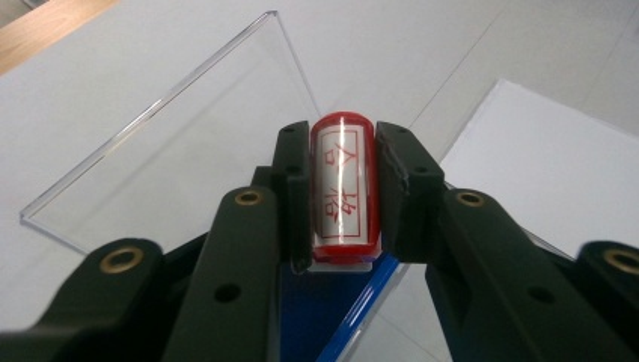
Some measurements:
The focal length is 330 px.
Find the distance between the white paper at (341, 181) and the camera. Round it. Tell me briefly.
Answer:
11 cm.
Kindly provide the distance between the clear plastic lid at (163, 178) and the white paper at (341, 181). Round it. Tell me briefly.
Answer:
That's roughly 16 cm.
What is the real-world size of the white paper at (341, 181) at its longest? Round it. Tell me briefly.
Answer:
That's around 4 cm.
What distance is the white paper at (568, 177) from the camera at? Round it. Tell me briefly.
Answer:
21 cm.
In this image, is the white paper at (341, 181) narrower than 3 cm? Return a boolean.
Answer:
true
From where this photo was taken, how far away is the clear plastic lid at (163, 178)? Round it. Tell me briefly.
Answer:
About 22 cm from the camera.
